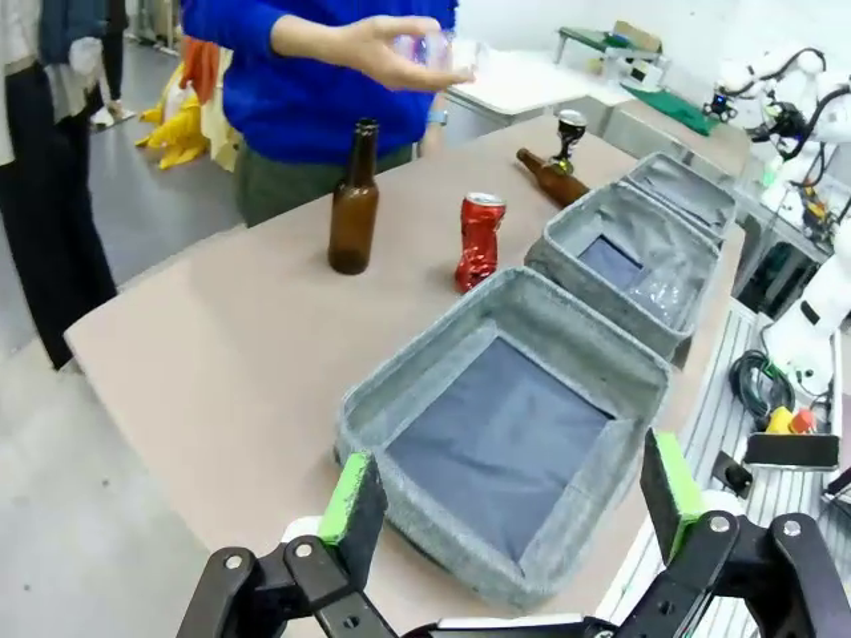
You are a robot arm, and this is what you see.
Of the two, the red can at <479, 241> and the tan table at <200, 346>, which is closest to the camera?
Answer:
the tan table
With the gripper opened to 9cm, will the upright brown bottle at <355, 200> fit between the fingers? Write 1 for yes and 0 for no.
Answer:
1
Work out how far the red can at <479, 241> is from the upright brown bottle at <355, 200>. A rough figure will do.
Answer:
15cm
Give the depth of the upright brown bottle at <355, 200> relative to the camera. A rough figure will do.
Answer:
52cm
